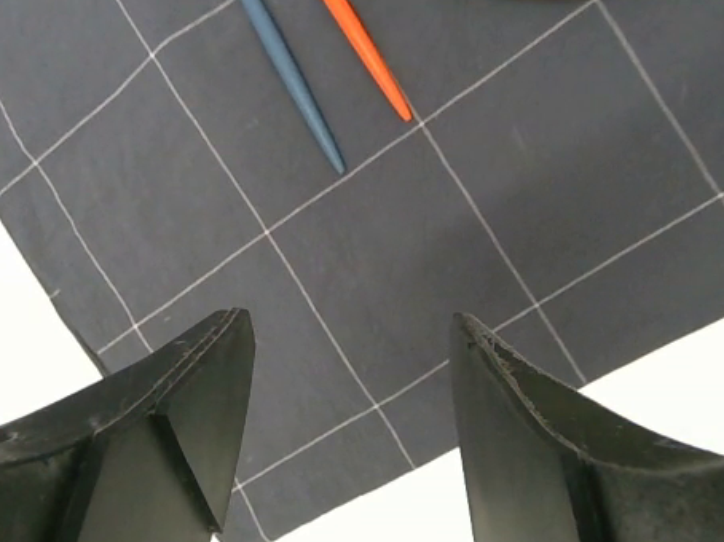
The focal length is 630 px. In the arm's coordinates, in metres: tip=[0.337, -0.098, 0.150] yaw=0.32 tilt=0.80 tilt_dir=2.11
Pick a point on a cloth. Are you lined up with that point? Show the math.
Cloth: pixel (627, 163)
Where the gripper would land if lowered vertically: (428, 256)
Error right in the image ~ 0.083 m
Error up in the image ~ 0.041 m
Image right, in the arm's axes = (cos(yaw), sin(yaw)) = (cos(0.32), sin(0.32)) = (0.949, 0.315)
Image up, in the arm's axes = (-sin(yaw), cos(yaw)) = (-0.315, 0.949)
Move = error right * image right + error up * image up = 0.083 * (0.949, 0.315) + 0.041 * (-0.315, 0.949) = (0.066, 0.065) m
Goal = tip + move = (0.337, -0.098) + (0.066, 0.065) = (0.403, -0.033) m
Length of the move = sqrt(0.066**2 + 0.065**2) = 0.093 m
Lined up (within 0.02 m)? 0.093 >= 0.02, so no
